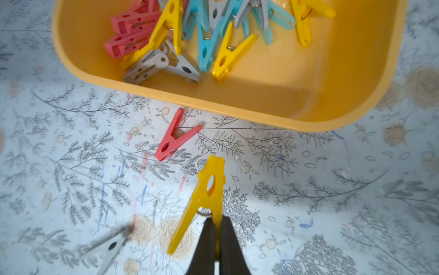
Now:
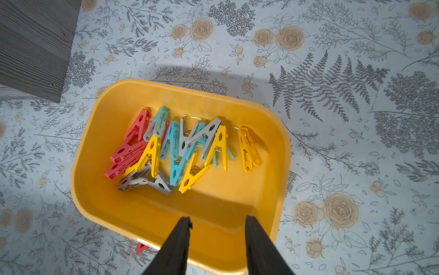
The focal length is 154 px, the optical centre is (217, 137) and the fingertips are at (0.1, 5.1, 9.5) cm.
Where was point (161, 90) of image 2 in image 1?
out of view
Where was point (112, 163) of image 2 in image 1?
[114, 33]
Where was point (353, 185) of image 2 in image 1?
out of view
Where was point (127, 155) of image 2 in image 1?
[135, 27]
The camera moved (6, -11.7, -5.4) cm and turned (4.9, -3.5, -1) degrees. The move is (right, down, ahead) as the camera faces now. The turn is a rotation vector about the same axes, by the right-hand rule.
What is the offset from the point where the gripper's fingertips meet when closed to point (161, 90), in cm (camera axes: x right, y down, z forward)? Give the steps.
In image 1: out of view, so can't triangulate
Estimated depth: about 19.8 cm
Right of the camera: about -7.2 cm
Down from the camera: about -5.6 cm
From the fingertips = (right, down, depth) - fingertips = (-7.2, -5.6, 19.8) - (0.1, 5.1, 9.5) = (-7.3, -10.7, 10.3) cm
Between the fingers? no
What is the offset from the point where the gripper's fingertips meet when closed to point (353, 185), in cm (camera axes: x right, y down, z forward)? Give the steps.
In image 1: out of view, so can't triangulate
Estimated depth: about 19.8 cm
Right of the camera: about 17.6 cm
Down from the camera: about 5.7 cm
From the fingertips = (right, down, depth) - fingertips = (17.6, 5.7, 19.8) - (0.1, 5.1, 9.5) = (17.5, 0.6, 10.3) cm
Between the fingers? no
